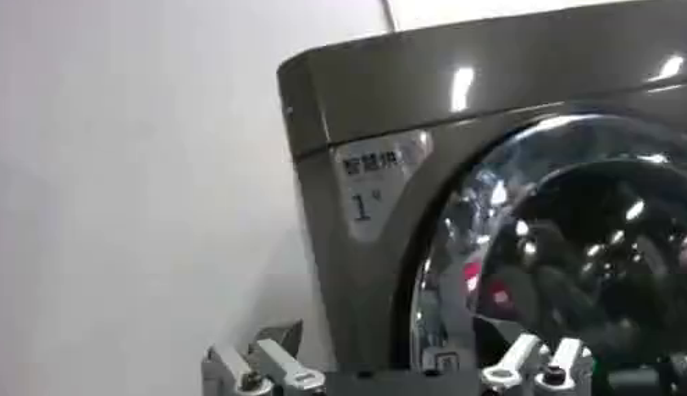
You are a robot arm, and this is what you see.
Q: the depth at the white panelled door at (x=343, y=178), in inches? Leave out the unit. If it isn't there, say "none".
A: none
Q: Find the distance between pixel (x=126, y=385) and the camera. In inches, please. Leave out the unit.
A: 40.4
